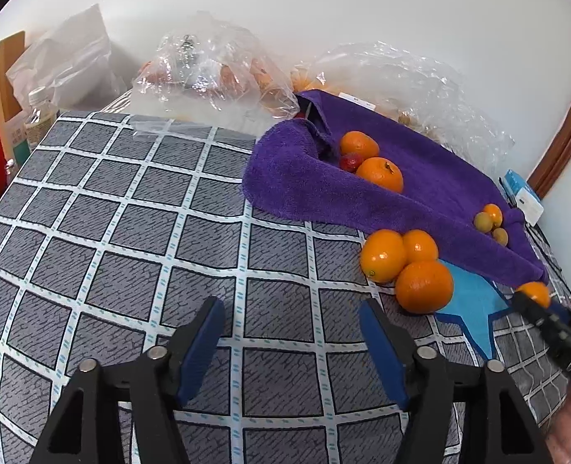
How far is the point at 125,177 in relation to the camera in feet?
0.508

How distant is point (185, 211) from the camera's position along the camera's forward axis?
15.3 centimetres

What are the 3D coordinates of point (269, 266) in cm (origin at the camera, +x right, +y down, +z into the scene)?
(-0.9, 2.0, 14.3)

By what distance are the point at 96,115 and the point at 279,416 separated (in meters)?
0.271

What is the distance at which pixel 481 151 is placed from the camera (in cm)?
37.6

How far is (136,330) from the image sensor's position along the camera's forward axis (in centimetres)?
9.8

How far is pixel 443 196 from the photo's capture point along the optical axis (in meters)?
0.271

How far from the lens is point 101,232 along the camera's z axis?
12.4 centimetres

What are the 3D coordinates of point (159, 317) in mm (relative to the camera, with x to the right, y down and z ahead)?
(-60, 40, 107)

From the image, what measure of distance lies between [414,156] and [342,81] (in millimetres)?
159

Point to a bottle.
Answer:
(41, 114)

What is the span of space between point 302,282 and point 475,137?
46.3 centimetres

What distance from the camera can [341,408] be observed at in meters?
0.097

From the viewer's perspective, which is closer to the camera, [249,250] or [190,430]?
[190,430]

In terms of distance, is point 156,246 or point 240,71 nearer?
point 156,246

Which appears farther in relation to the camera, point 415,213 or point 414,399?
point 415,213

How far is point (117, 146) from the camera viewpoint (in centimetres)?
16.7

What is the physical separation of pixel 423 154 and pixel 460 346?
277mm
